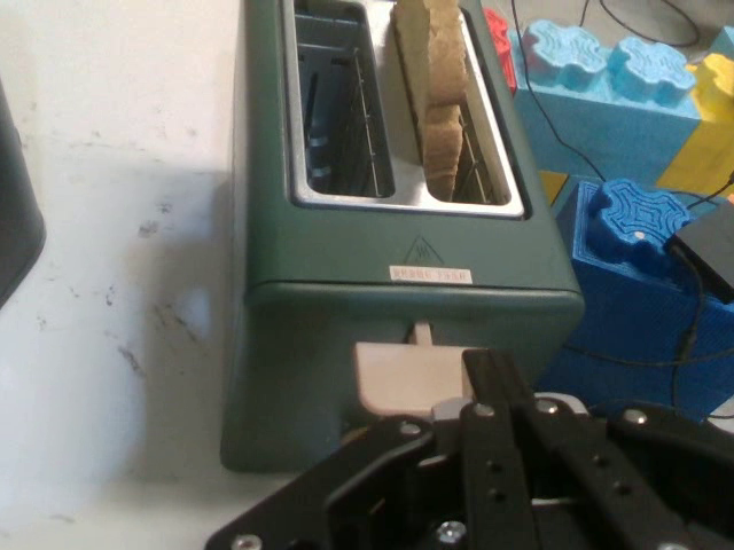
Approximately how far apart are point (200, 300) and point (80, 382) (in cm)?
7.8

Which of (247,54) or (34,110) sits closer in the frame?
(247,54)

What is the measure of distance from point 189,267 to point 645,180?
3.423 ft

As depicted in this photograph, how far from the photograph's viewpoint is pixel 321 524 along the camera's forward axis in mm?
107

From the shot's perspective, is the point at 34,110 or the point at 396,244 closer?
the point at 396,244

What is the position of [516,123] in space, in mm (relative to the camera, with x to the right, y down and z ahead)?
(67, -68, 314)

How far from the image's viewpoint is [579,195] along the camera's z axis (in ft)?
3.109

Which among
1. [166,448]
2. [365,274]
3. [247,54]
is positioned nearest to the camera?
[365,274]

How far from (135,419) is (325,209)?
170mm

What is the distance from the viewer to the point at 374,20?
0.347m

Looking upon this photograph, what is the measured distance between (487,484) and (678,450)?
0.147 feet

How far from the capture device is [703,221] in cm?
88.1

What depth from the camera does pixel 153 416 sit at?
1.170 ft

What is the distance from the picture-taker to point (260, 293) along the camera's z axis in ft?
0.774

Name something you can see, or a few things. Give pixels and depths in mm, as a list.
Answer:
- toaster (401, 287): 243 mm
- bread (435, 57): 253 mm
- lever (407, 378): 236 mm

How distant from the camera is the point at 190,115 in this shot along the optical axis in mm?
497

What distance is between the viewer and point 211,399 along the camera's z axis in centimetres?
36.9

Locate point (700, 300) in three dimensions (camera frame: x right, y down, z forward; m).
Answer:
(0.403, 0.033, 0.850)
